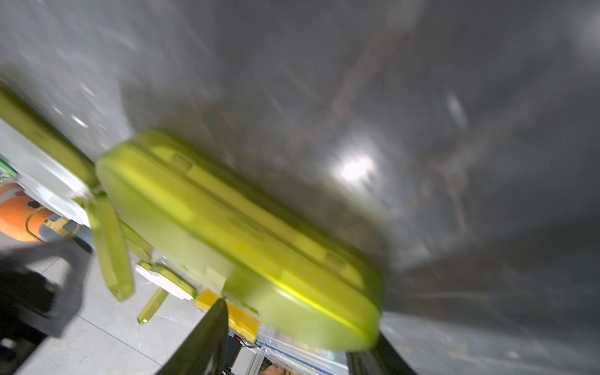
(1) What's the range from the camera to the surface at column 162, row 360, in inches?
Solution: around 27.3 in
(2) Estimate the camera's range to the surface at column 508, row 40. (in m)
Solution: around 0.025 m
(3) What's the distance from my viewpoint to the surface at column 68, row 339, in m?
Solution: around 0.598 m
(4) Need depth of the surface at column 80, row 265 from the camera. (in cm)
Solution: around 12.8 cm
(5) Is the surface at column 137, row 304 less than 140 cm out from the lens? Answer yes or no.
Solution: yes
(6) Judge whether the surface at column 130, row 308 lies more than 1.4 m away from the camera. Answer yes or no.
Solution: no
